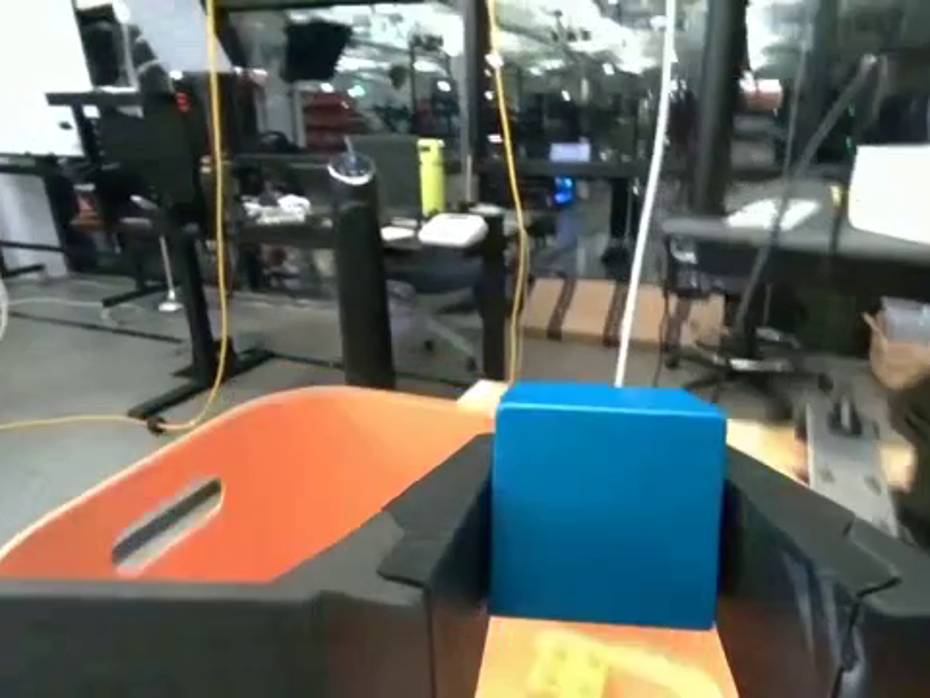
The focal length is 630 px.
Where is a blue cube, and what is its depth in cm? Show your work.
Location: (607, 452)
Edges: (492, 496), (719, 511)
Size in pixels = sqrt((719 - 492)**2 + (511 - 496)**2) = 227 px
Physical size ~ 3.0 cm
Distance from the camera = focal length * physical size / size in pixels = 630 * 3.0 / 227 = 8.3 cm
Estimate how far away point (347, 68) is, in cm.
374.4
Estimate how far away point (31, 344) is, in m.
3.06
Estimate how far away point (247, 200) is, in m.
2.13
